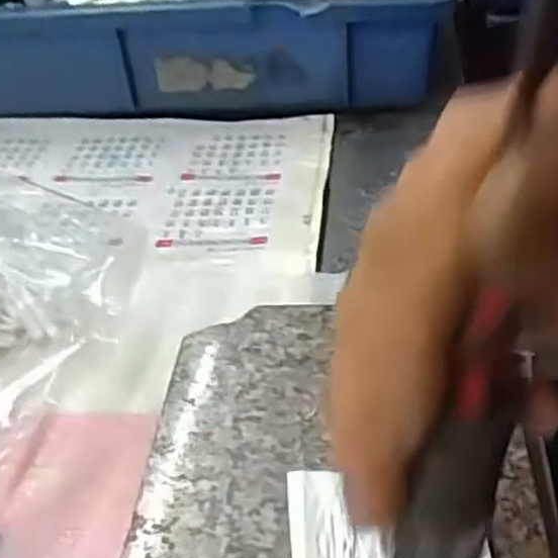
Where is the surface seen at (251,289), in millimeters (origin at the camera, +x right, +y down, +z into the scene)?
(-14, 6, 376)

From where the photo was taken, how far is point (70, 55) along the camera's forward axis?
521 millimetres

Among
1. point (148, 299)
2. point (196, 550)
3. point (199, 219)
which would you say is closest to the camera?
point (196, 550)

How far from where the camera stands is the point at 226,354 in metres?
0.294

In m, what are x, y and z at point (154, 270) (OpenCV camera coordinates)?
(-0.065, -0.003, 0.397)

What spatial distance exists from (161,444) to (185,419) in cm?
1.3

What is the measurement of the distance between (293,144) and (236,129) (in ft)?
0.148

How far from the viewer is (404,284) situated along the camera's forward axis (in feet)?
0.425

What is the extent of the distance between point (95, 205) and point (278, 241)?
4.87 inches

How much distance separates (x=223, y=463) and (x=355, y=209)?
22.0cm

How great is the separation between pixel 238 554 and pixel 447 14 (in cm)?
37.9

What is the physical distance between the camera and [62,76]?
53.3cm

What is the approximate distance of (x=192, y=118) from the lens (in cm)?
54.9

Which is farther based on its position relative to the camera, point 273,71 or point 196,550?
point 273,71

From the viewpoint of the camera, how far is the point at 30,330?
1.166 feet

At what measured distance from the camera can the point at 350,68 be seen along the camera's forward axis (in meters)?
0.511

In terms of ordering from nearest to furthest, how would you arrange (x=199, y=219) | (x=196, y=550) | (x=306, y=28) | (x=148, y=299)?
1. (x=196, y=550)
2. (x=148, y=299)
3. (x=199, y=219)
4. (x=306, y=28)

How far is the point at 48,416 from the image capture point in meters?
0.311

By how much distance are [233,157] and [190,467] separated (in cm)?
28.9

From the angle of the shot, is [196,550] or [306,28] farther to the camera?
[306,28]

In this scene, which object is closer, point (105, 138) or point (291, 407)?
point (291, 407)

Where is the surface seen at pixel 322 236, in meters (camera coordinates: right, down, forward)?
(0.024, -0.022, 0.407)

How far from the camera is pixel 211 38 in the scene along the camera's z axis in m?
0.510
